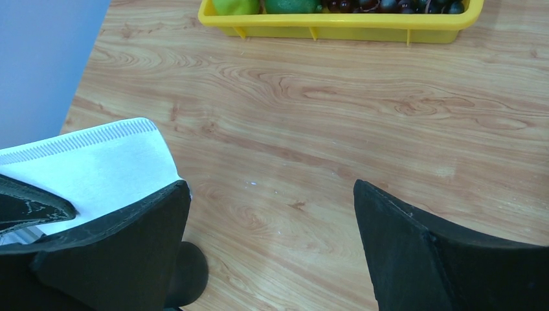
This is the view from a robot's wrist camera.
Prompt: How far is the filter at (98, 165) from me, looking through this camera?
(1) 39 inches
(2) 20 inches
(3) 11 inches
(4) 6 inches
Response: 4

Prompt: Who's farther from the camera here, the surface at (362, 19) or the surface at (177, 26)?
(1) the surface at (362, 19)
(2) the surface at (177, 26)
Response: 2

Prompt: Along the optical axis, what's the offset from the surface at (533, 287) to the surface at (280, 89)?
(1) 14 inches
(2) 23 inches
(3) 9 inches
Response: 1

Prompt: Give me the depth of the surface at (79, 101).
(1) 44 inches
(2) 25 inches
Response: 2

Prompt: From where this photo was taken, how far away is the surface at (476, 74)?
(1) 3 inches
(2) 5 inches
(3) 12 inches
(4) 8 inches
Response: 3

Prompt: What's the distance to the surface at (500, 149) from the camera position?
(1) 12 inches
(2) 7 inches
Response: 1

